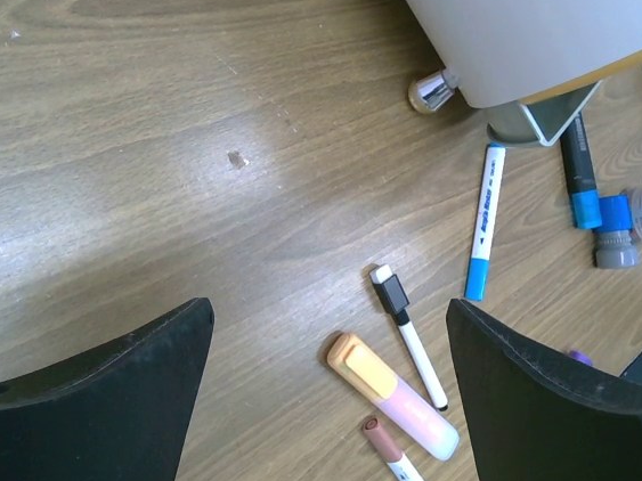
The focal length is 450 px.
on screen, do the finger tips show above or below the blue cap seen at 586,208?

below

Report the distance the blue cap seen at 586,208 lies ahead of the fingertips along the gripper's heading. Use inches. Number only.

7.7

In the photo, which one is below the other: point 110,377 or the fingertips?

point 110,377

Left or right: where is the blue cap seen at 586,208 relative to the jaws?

right

